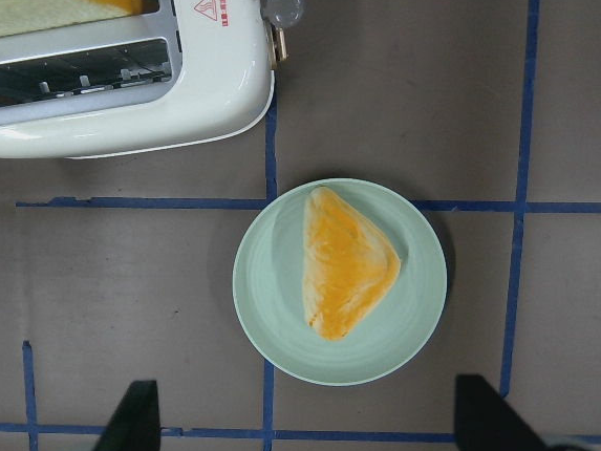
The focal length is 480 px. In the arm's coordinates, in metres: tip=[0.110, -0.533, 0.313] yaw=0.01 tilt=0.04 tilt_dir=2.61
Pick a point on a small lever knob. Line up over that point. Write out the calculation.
Small lever knob: pixel (282, 3)
Spot straight below the gripper: (292, 248)
Error right in the picture ≈ -0.005 m
Error up in the picture ≈ 0.177 m
Picture right, in the arm's axes = (cos(yaw), sin(yaw)) = (cos(0.01), sin(0.01)) = (1.000, 0.010)
Picture up, in the arm's axes = (-sin(yaw), cos(yaw)) = (-0.010, 1.000)
Move = error right × picture right + error up × picture up = -0.005 × (1.000, 0.010) + 0.177 × (-0.010, 1.000) = (-0.007, 0.177) m
Target = tip + move = (0.110, -0.533) + (-0.007, 0.177) = (0.103, -0.356) m
Length of the move = √((-0.007)² + 0.177²) = 0.177 m
Lined up before the move (within 0.02 m)? 0.177 ≥ 0.02, so no
